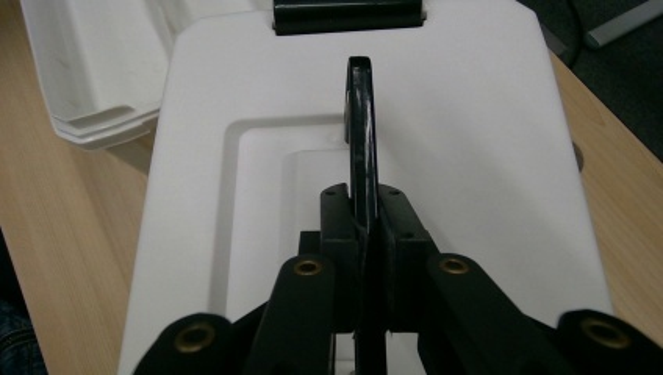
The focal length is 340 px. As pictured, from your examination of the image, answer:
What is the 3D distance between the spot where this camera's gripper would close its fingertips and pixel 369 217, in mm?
24

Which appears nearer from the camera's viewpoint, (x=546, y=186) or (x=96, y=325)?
(x=546, y=186)

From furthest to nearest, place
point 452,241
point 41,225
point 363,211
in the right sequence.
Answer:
1. point 41,225
2. point 452,241
3. point 363,211

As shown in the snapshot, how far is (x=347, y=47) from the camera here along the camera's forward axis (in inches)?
6.32

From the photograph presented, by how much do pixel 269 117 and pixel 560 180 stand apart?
0.116 metres

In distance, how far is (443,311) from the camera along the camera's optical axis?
0.061 metres

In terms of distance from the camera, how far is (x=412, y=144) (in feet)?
0.444

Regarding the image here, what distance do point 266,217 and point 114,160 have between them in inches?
11.42

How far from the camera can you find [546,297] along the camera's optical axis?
10.2cm

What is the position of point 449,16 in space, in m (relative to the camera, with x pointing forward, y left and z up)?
(0.161, -0.056, 0.081)

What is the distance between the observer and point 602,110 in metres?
0.361

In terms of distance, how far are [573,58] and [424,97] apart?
4.552 ft

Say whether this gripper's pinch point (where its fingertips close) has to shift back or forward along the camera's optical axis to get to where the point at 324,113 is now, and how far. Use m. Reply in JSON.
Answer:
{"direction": "forward", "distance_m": 0.035}

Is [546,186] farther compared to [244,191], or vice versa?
[244,191]

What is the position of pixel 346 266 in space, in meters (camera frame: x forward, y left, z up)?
(0.075, -0.003, -0.017)

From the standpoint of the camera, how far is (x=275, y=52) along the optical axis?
16.3cm

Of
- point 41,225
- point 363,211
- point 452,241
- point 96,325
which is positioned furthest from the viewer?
point 41,225

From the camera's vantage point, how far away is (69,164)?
1.138 ft

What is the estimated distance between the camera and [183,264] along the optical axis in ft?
0.406

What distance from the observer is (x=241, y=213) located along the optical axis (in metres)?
0.141

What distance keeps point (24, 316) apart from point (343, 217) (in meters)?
0.393

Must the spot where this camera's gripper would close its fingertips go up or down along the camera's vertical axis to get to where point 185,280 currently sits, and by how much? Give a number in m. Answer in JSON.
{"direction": "down", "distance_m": 0.027}

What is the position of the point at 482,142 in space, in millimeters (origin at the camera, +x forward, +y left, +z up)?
(131, -59, 17)

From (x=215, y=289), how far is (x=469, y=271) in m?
0.089

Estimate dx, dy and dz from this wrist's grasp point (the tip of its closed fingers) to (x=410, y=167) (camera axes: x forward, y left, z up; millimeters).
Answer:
(19, -22, 14)

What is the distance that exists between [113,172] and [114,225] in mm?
56

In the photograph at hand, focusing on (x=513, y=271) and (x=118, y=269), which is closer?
(x=513, y=271)
